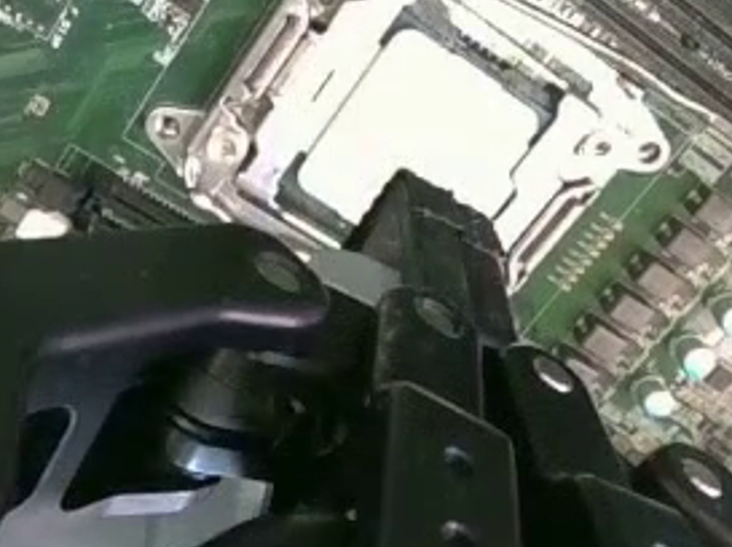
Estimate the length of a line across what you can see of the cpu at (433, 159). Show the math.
Real span ≈ 4.3 cm
Edges: (348, 99), (499, 206)
Apparent span = sqrt((499 - 348)^2 + (206 - 99)^2) = 185 px
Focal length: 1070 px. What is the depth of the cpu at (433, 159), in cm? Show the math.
Distance from the camera = focal length * real span / apparent span = 1070 * 4.3 / 185 = 24.9 cm
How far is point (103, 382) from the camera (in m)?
0.097
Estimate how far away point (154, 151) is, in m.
0.240
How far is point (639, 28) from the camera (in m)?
0.230
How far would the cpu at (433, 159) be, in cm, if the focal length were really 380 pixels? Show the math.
Distance from the camera = focal length * real span / apparent span = 380 * 4.3 / 185 = 8.8 cm
